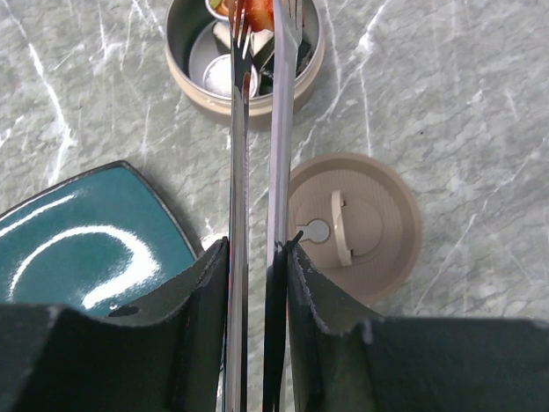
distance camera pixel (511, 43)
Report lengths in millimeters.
Looks like 294 millimeters.
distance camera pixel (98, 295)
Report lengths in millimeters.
Looks like 254 millimeters.
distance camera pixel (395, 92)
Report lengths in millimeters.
Looks like 288 millimeters.
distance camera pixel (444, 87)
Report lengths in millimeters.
Looks like 289 millimeters.
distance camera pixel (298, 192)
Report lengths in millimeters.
Looks like 264 millimeters.
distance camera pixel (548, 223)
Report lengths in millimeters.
Looks like 272 millimeters.
